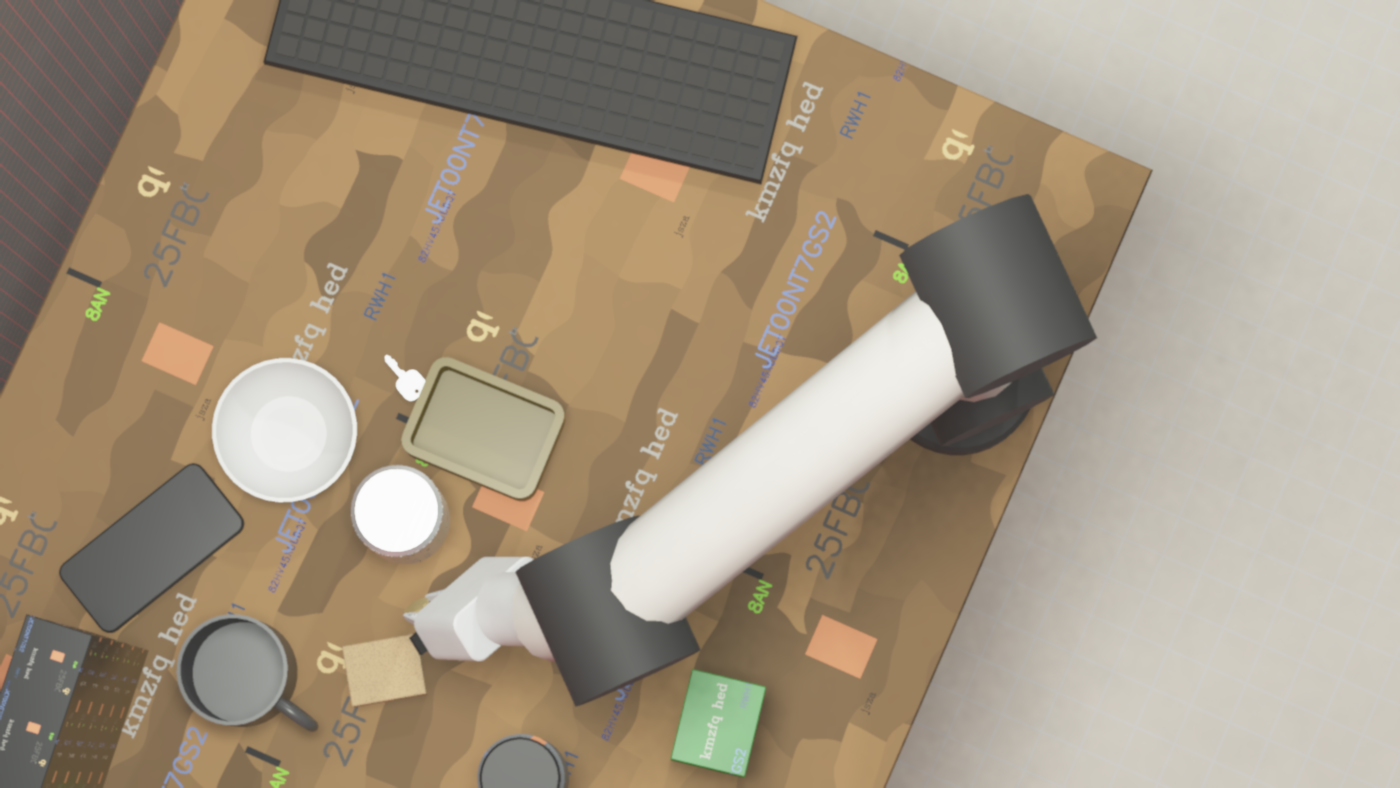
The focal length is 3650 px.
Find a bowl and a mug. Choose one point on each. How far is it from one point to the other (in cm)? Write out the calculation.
Bowl: at (284, 430), depth ≈ 306.1 cm
Mug: at (240, 673), depth ≈ 303.8 cm
Offset across the image ≈ 20.5 cm
Depth offset = 306.1 - 303.8 = 2.3 cm
Total distance = sqrt(offset across the image^2 + depth offset^2) = sqrt(20.5^2 + 2.3^2) = 20.6 cm
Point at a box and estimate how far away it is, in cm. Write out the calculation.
Location: (718, 723)
Edges: (707, 768), (729, 678)
Span in pixels = sqrt((729 - 707)^2 + (768 - 678)^2) = 93 px
True span ≈ 7.3 cm
Depth = focal length * true span / span in pixels = 3650 * 7.3 / 93 = 286.5 cm
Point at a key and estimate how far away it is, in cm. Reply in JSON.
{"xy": [407, 380], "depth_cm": 306.7}
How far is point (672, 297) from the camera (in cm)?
307.9
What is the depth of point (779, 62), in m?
3.088
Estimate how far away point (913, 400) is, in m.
2.525
